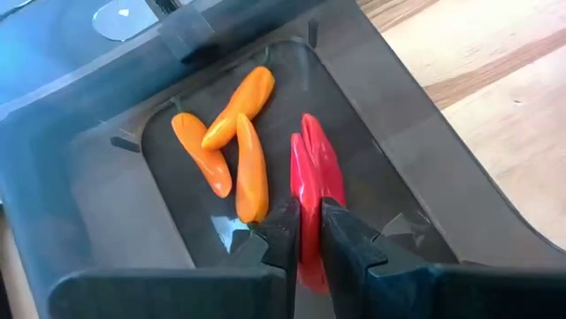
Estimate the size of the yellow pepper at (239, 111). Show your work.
Actual span ≈ 5.5 cm
Opposite edges: (213, 149), (269, 70)
Span in the image = sqrt((269 - 213)^2 + (149 - 70)^2) = 97 px
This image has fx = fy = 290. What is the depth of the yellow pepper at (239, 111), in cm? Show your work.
Distance from the camera = focal length * actual span / span in the image = 290 * 5.5 / 97 = 16.4 cm
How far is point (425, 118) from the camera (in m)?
0.157
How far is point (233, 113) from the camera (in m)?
0.154
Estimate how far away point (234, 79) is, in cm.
17.2
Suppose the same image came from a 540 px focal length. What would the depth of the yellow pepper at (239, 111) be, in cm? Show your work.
Distance from the camera = focal length * actual span / span in the image = 540 * 5.5 / 97 = 30.6 cm
